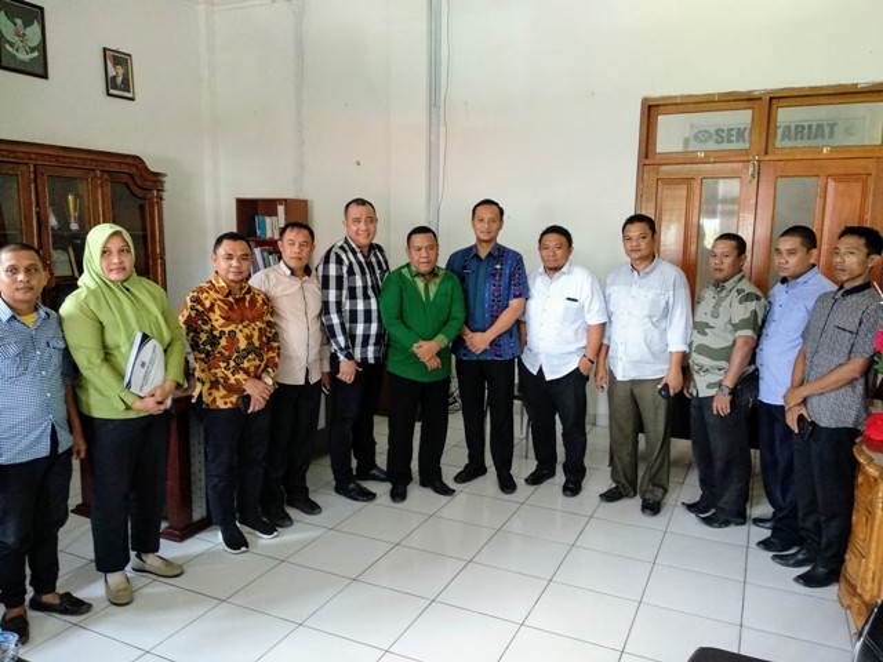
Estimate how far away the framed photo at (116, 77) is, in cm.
597.7
